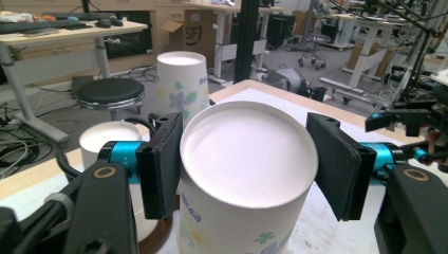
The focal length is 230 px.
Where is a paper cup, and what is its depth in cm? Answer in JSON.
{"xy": [182, 84], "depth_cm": 24.0}
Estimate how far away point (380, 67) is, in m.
2.86
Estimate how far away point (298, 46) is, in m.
4.07
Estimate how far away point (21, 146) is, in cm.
133.5
